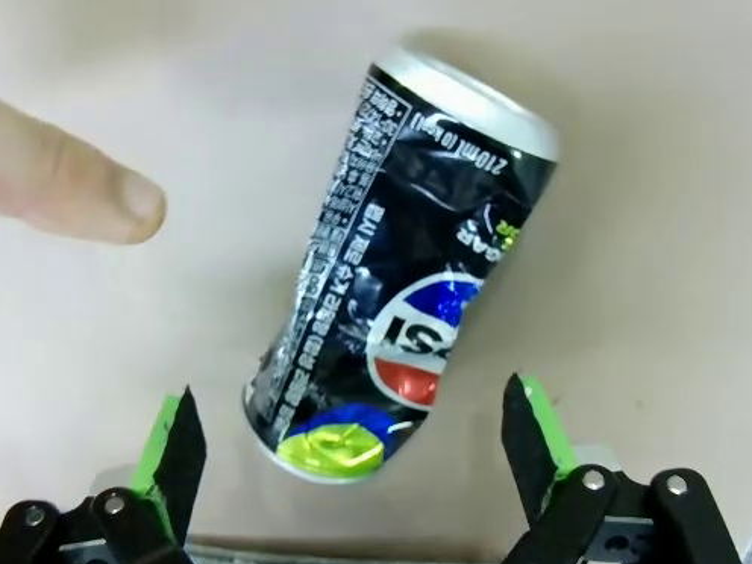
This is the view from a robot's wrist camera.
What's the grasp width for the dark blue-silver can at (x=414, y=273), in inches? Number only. 1.6
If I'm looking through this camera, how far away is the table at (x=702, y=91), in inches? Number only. 5.4
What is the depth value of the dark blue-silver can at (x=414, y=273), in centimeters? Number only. 12.7
